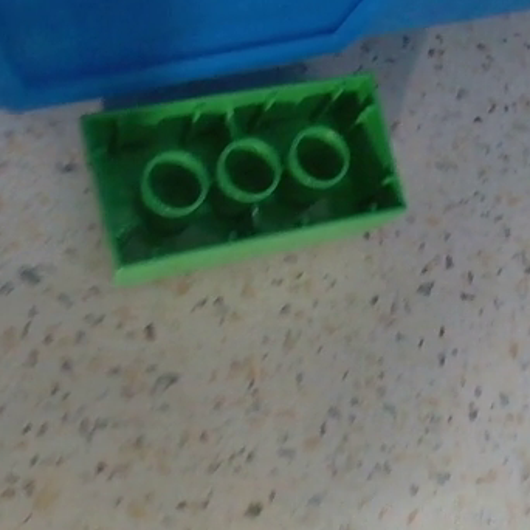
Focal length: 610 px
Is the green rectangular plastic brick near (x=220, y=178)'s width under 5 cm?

Yes.

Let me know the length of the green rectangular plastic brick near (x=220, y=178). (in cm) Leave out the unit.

6.3

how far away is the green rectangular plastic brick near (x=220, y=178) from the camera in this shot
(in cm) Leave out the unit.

12.3

